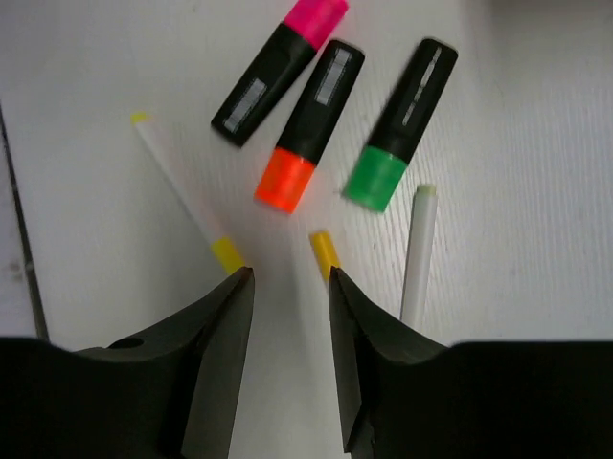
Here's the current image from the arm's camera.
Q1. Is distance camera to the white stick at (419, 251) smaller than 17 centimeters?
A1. No

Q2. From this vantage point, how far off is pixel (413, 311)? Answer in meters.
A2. 0.233 meters.

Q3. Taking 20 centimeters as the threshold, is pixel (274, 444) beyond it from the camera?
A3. Yes

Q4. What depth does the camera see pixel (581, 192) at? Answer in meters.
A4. It's about 0.229 meters away.

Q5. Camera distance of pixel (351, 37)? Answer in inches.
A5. Estimated at 8.9 inches.

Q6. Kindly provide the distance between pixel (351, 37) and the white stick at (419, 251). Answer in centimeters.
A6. They're about 13.6 centimeters apart.

